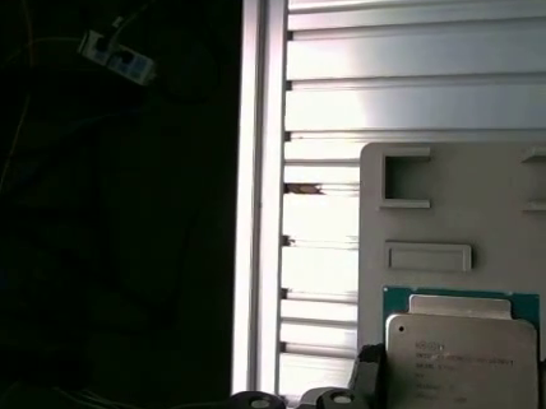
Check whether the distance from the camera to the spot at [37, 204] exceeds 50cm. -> Yes
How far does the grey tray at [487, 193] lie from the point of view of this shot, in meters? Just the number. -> 0.337
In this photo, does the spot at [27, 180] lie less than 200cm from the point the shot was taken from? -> Yes
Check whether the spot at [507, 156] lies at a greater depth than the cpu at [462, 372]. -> Yes
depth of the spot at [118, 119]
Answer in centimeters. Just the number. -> 125.1
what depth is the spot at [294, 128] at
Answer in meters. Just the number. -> 0.384
